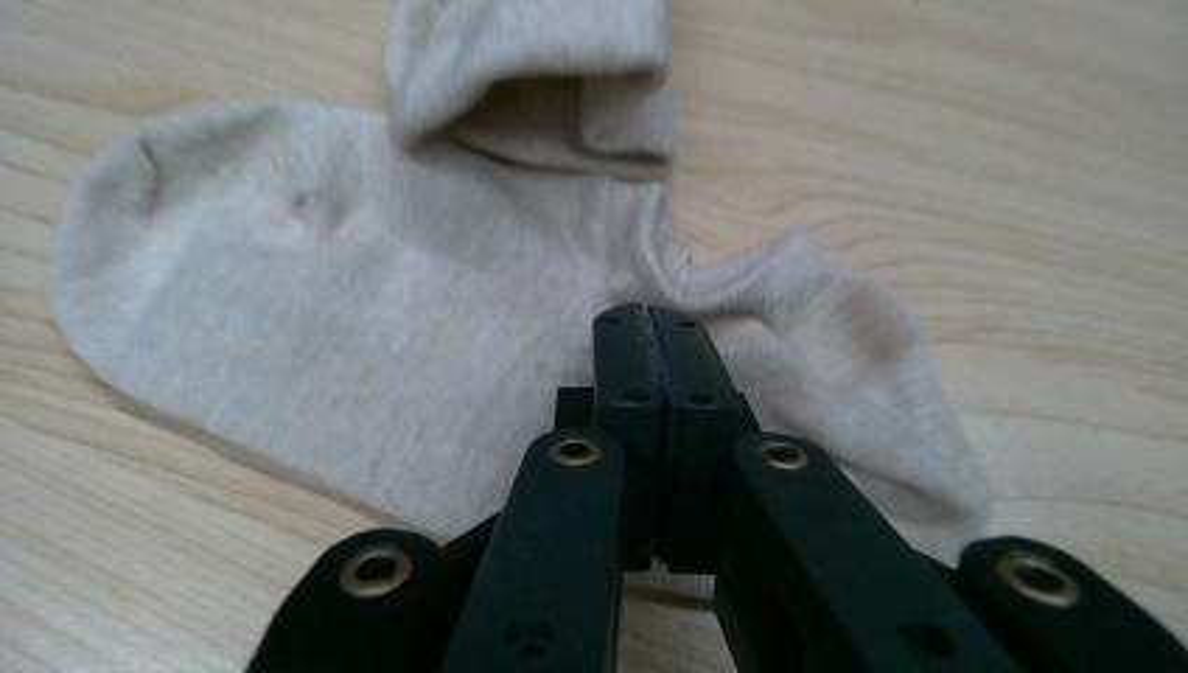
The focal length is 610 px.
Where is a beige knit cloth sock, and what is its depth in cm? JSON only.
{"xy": [334, 273], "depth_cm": 10.8}
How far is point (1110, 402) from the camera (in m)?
0.123
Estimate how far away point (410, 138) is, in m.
0.117
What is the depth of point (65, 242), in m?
0.128
